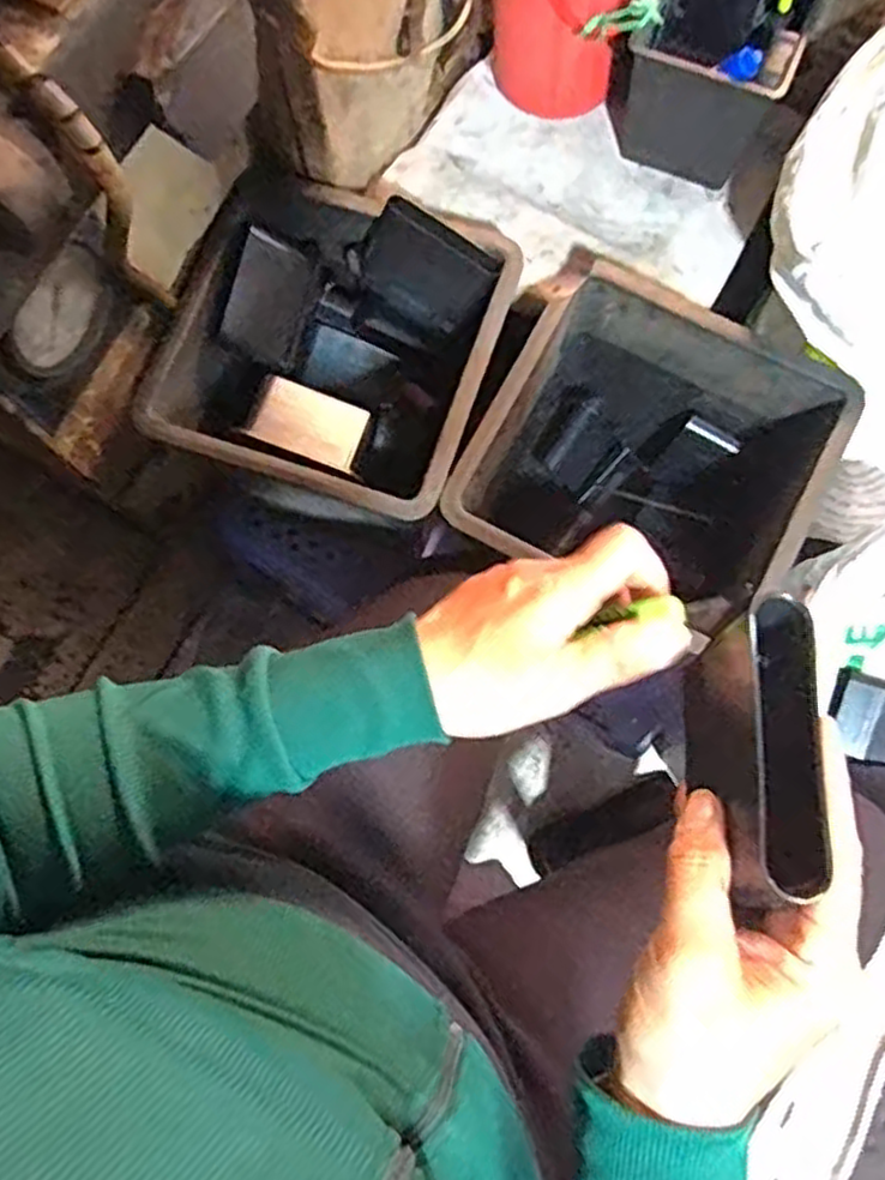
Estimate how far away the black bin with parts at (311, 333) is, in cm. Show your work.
Endpoints: (183, 295), (478, 393)
Physical span ≈ 27.8 cm
Apparent span = √((478 − 183)² + (393 − 295)²) = 311 px
Focal length ≈ 830 px
Distance from the camera = focal length × physical span ÷ apparent span = 830 × 27.8 ÷ 311 = 74.2 cm
